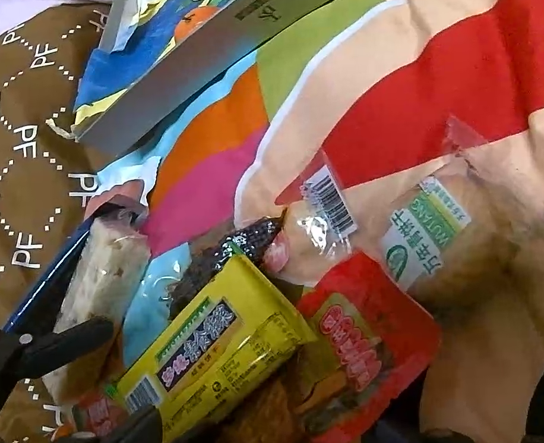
Input: Pixel <361, 175> nearer to the lens than pixel <4, 274>? Answer yes or no.
Output: yes
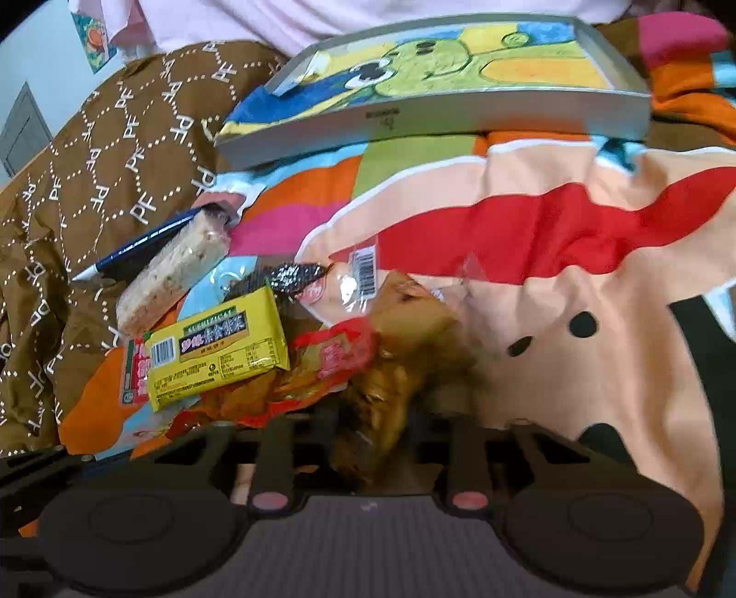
Input: Pixel <621, 359> nearer to the lens than pixel <405, 66>? Answer yes or no.
Output: yes
